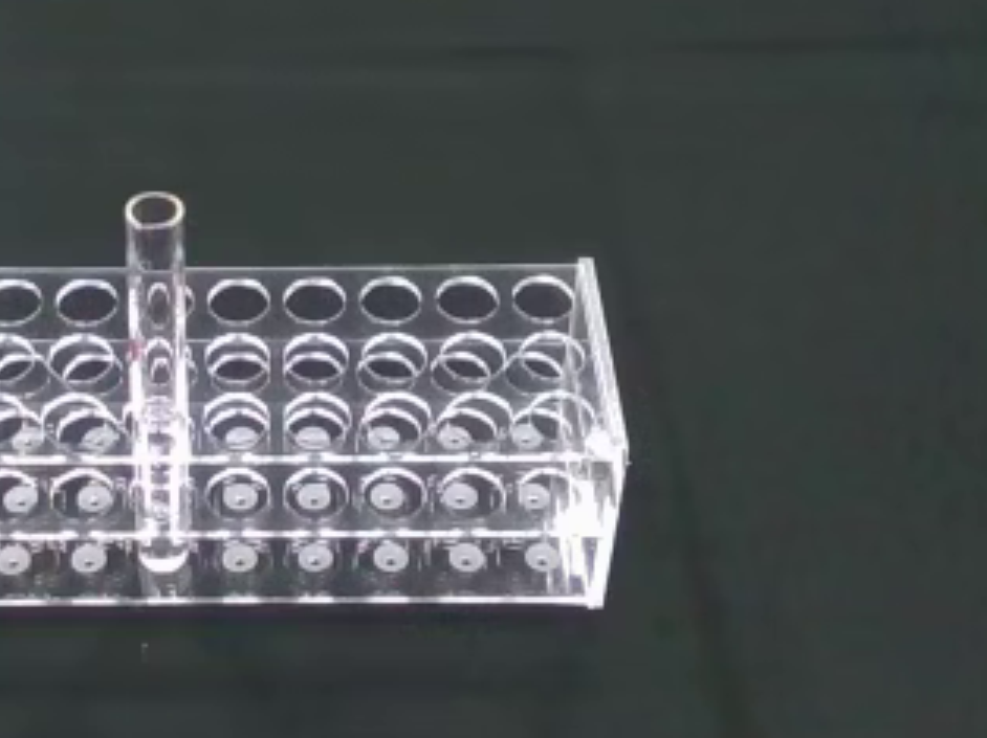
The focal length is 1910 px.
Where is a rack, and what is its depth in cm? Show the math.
Pixel: (193, 434)
Opposite edges: (192, 271), (193, 604)
Size in pixels = √((193 − 192)² + (604 − 271)²) = 333 px
Real size ≈ 10.5 cm
Distance from the camera = focal length × real size ÷ size in pixels = 1910 × 10.5 ÷ 333 = 60.2 cm
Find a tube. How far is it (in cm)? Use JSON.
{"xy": [158, 372], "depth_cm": 57.1}
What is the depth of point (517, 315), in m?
0.626
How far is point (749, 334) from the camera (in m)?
0.688
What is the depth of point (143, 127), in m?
0.776
